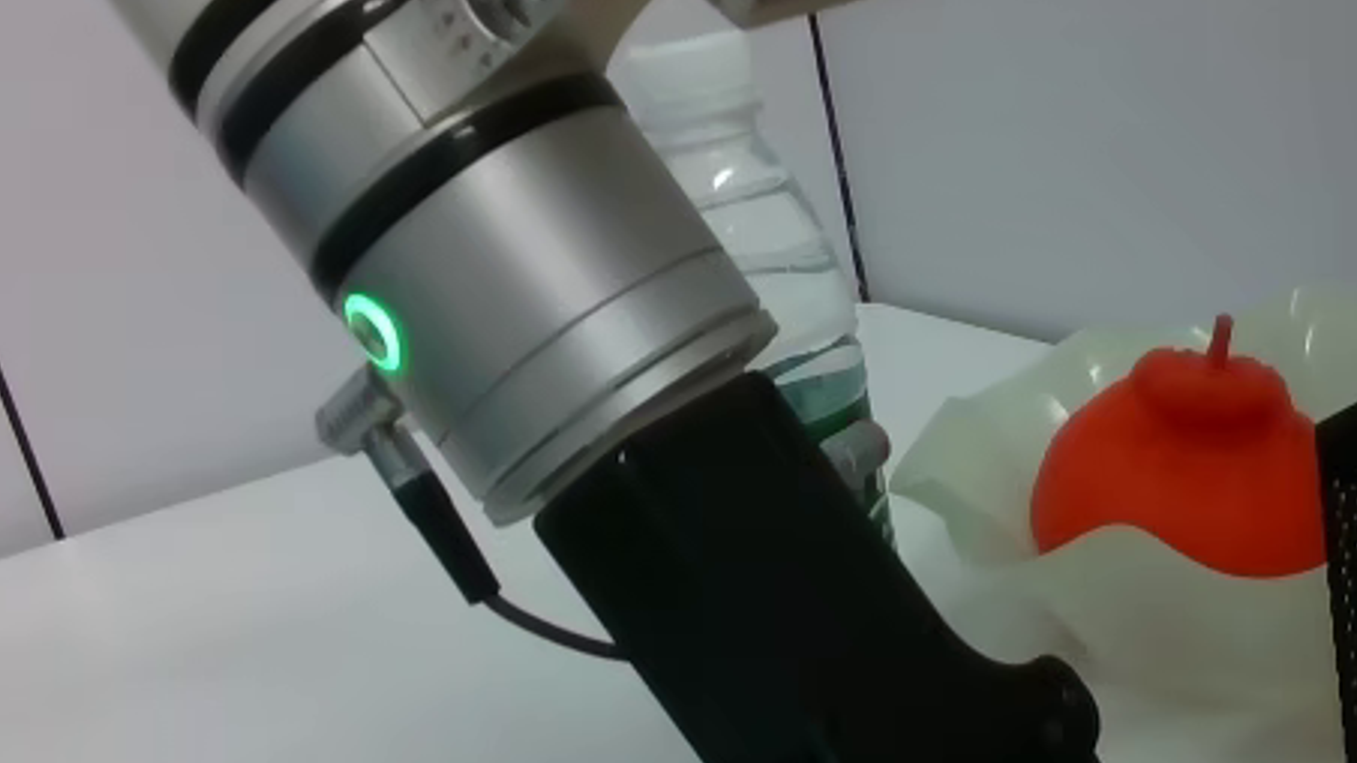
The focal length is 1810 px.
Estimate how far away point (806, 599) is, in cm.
26.9
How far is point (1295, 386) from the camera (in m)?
0.596
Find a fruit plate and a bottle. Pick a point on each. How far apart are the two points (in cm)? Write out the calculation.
Fruit plate: at (1172, 626), depth ≈ 44.5 cm
Bottle: at (692, 91), depth ≈ 45.3 cm
Difference in the image plane ≈ 17.8 cm
Depth difference = 45.3 − 44.5 = 0.8 cm
Total distance = √(difference in the image plane² + depth difference²) = √(17.8² + 0.8²) = 17.8 cm
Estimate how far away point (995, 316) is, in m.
0.867
